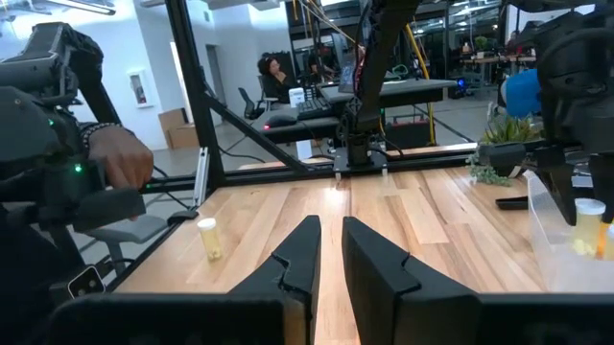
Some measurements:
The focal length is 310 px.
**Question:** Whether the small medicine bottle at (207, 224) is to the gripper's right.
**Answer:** no

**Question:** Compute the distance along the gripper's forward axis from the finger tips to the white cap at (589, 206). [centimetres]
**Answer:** ~19.4 centimetres

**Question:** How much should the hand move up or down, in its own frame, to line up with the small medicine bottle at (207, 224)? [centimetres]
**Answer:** down 17.7 centimetres

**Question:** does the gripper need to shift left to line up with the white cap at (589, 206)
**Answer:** no

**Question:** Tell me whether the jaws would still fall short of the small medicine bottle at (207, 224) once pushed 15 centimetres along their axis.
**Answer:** yes

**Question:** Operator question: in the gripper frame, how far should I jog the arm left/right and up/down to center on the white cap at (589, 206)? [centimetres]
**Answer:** right 28.5 centimetres and down 8.9 centimetres

